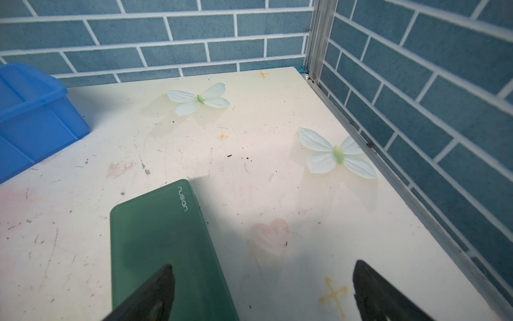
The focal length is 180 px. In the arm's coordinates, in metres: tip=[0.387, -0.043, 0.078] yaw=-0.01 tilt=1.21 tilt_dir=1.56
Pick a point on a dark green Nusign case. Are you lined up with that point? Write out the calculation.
Dark green Nusign case: at (160, 236)
Spot straight below the gripper: (261, 294)
Gap right in the picture ≈ -0.084 m
Gap up in the picture ≈ 0.032 m
Picture right, in the arm's axes = (cos(yaw), sin(yaw)) = (cos(-0.01), sin(-0.01)) = (1.000, -0.010)
Picture up, in the arm's axes = (-sin(yaw), cos(yaw)) = (0.010, 1.000)
Move = gap right × picture right + gap up × picture up = -0.084 × (1.000, -0.010) + 0.032 × (0.010, 1.000) = (-0.084, 0.033) m
Goal = tip + move = (0.387, -0.043) + (-0.084, 0.033) = (0.303, -0.010) m
Distance to move = √((-0.084)² + 0.033²) = 0.090 m
Lined up (within 0.02 m)? 0.090 ≥ 0.02, so no
